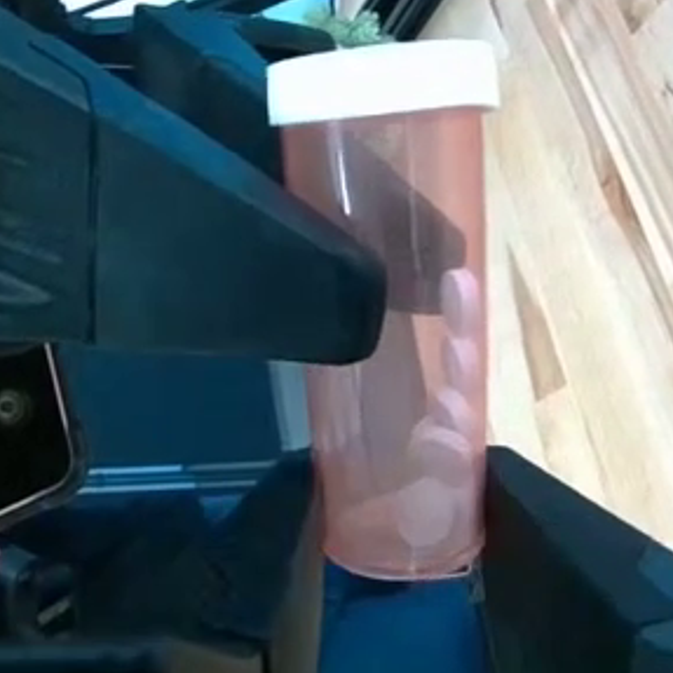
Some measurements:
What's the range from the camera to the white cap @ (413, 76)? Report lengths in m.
0.084 m

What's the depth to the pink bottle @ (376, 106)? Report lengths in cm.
8.5 cm

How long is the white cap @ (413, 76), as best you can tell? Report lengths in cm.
2.6 cm

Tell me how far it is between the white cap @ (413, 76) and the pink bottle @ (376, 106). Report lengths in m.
0.005 m

